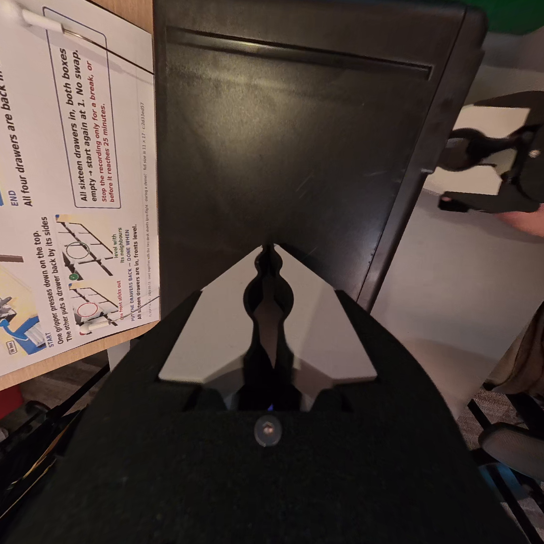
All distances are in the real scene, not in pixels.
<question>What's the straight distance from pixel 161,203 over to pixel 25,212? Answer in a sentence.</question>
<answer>That's roughly 4.5 inches.</answer>
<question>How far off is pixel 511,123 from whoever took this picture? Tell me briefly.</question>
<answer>Maybe 7.8 inches.</answer>
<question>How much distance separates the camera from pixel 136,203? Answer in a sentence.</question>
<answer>Its depth is about 8.9 inches.</answer>
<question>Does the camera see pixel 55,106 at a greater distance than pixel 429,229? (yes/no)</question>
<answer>no</answer>
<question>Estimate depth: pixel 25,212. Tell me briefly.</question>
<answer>6.8 inches from the camera.</answer>
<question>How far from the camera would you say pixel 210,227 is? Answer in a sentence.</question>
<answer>Its depth is about 6.1 inches.</answer>
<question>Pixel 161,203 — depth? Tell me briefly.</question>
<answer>Close to 6.0 inches.</answer>
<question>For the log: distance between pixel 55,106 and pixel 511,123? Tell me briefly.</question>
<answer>About 14.3 inches apart.</answer>
